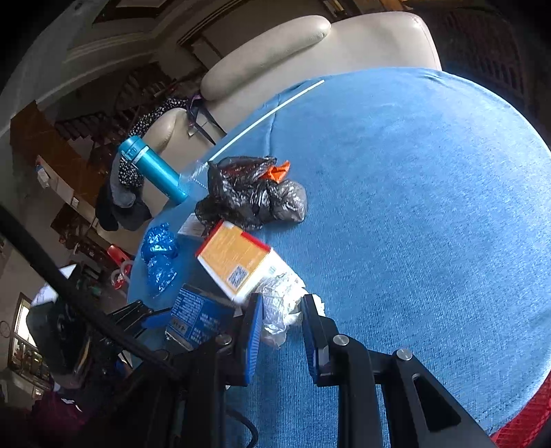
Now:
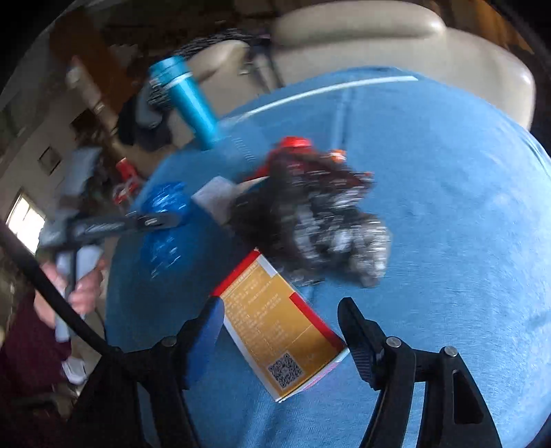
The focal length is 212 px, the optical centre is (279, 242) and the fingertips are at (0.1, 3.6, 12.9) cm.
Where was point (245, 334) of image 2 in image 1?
[215, 266]
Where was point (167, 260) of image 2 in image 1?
[168, 277]
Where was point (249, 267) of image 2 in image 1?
[217, 230]
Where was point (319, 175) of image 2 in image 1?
[240, 169]
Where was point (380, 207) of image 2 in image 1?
[300, 178]
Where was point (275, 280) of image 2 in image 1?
[232, 229]
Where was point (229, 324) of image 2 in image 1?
[207, 265]
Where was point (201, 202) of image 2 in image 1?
[183, 232]
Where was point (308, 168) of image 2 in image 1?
[232, 168]
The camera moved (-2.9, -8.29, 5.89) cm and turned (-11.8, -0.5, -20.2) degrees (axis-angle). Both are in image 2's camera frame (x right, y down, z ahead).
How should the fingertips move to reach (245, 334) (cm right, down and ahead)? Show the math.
In image 1: (215, 266)
Lens distortion: small
Corrected for the turn = (215, 266) rotated by (11.8, 0.5, 20.2) degrees = (220, 200)
Parallax in y = 200 - 334 = -134 px
Pixels from centre = 200 - 242 = -42 px
Depth = (focal length × move down - pixels from centre × move ahead) / parallax = (212 × (-8.29) - (-42) × 5.89) / (-134) = (-1757.48 - (-247.38)) / (-134) = -1510.1 / (-134) = 11.3 cm
Right of the camera ≈ -1.9 cm
Down from the camera ≈ 5.2 cm
Offset = (right, down, depth) - fingertips = (-1.9, 5.2, 11.3) - (0.1, 3.6, 12.9) = (-2.0, 1.6, -1.6) cm
Between the fingers? maybe
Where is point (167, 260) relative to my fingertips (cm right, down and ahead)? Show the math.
In image 1: (168, 277)
Lens distortion: large, but it has little effect on this depth
Corrected for the turn = (168, 277) rotated by (11.8, 0.5, 20.2) degrees = (172, 194)
Parallax in y = 194 - 260 = -66 px
Pixels from centre = 194 - 242 = -48 px
Depth = (focal length × move down - pixels from centre × move ahead) / parallax = (212 × (-8.29) - (-48) × 5.89) / (-66) = (-1757.48 - (-282.72)) / (-66) = -1474.76 / (-66) = 22.3 cm
Right of the camera ≈ -13.0 cm
Down from the camera ≈ 2.1 cm
Offset = (right, down, depth) - fingertips = (-13.0, 2.1, 22.3) - (0.1, 3.6, 12.9) = (-13.1, -1.5, 9.4) cm
Between the fingers? no
